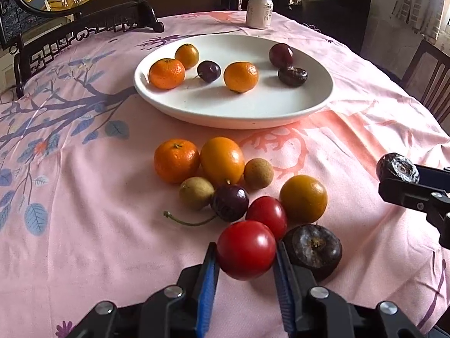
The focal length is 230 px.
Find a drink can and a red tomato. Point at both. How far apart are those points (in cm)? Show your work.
Drink can: at (260, 6), depth ≈ 43.9 cm
Red tomato: at (245, 250), depth ≈ 9.9 cm
Offset in the image plane ≈ 47.5 cm
Depth offset = 43.9 - 9.9 = 34.0 cm
Straight-line distance = √(offset in the image plane² + depth offset²) = √(47.5² + 34.0²) = 58.4 cm
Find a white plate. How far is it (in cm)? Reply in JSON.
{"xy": [273, 103], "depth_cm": 25.6}
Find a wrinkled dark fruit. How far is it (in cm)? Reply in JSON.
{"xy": [311, 245], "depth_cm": 14.1}
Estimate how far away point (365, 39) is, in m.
1.250
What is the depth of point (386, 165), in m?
0.153
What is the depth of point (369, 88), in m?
0.324
